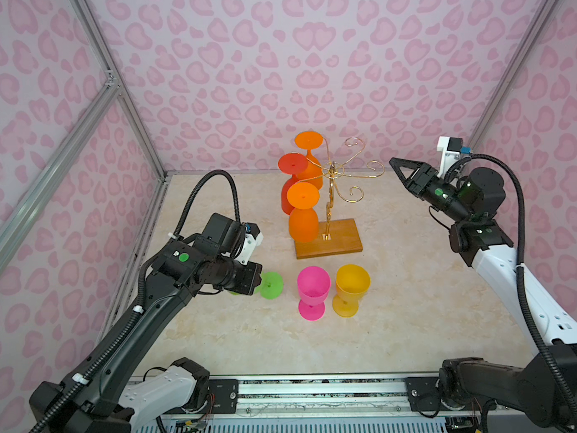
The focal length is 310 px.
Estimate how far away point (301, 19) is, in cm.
85.3
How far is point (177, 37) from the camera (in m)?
0.880
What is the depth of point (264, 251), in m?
1.009
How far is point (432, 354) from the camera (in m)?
0.811
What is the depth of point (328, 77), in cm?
97.7
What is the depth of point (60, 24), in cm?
75.0
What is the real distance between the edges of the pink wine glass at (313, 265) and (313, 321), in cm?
19.4
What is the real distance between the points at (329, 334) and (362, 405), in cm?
17.4
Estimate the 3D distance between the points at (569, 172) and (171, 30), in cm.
111.1
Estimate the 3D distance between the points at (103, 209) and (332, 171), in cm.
68.0
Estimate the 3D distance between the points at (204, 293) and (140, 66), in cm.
72.3
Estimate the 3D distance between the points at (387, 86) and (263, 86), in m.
0.397
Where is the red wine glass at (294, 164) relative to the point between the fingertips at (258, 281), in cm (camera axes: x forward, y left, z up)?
4.6, -8.3, 27.8
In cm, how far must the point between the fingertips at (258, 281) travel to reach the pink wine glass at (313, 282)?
16.2
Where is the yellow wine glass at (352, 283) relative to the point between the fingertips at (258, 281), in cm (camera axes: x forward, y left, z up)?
9.7, -23.7, -3.1
